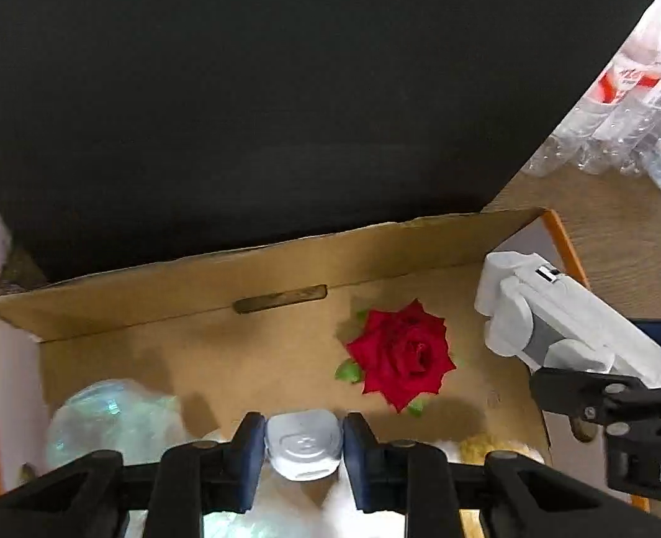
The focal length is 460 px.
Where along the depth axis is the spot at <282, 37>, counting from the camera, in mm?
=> 127 mm.
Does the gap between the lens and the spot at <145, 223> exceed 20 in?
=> No.
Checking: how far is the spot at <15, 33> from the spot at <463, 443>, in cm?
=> 27.9 cm.
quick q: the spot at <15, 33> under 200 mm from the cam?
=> Yes.
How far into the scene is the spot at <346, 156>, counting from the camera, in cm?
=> 18.9 cm.
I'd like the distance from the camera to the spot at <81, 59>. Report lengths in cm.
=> 11.3 cm.
